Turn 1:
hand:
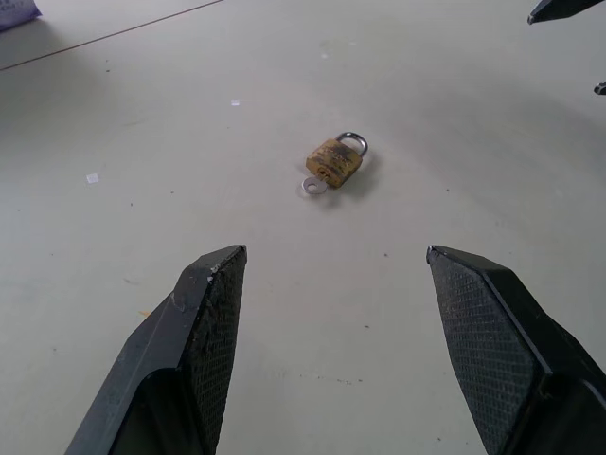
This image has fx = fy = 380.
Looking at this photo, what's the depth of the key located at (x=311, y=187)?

8.1 in

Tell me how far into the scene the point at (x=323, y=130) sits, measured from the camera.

9.1 in

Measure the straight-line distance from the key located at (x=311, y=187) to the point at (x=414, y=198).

2.3 in

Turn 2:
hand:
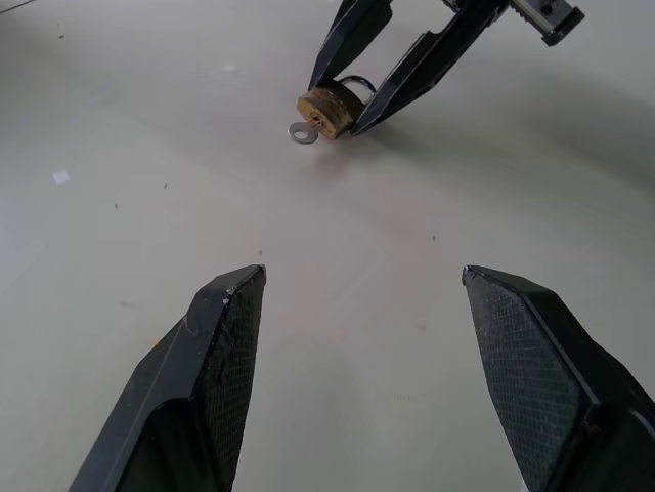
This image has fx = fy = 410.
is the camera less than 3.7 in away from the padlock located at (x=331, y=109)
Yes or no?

no

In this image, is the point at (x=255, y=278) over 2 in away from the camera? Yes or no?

yes

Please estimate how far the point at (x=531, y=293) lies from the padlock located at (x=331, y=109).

5.7 in

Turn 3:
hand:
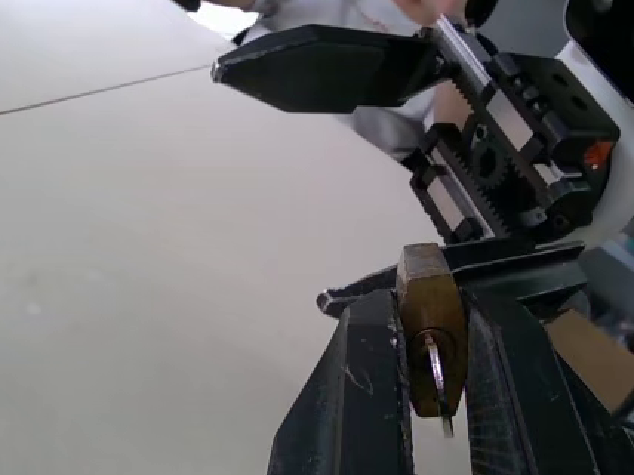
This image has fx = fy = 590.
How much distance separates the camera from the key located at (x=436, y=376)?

3.5 in

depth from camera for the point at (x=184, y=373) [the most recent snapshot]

9.8 in

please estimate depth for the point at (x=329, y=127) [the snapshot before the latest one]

7.8 in

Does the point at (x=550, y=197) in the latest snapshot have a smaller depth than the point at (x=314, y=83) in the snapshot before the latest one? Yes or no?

yes

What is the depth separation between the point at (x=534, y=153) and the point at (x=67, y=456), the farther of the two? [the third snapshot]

1.5 in

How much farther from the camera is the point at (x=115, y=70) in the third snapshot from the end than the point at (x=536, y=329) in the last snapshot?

6.8 in

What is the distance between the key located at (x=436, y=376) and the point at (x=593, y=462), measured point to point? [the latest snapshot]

1.3 in

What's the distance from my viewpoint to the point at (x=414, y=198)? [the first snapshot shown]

8.3 in

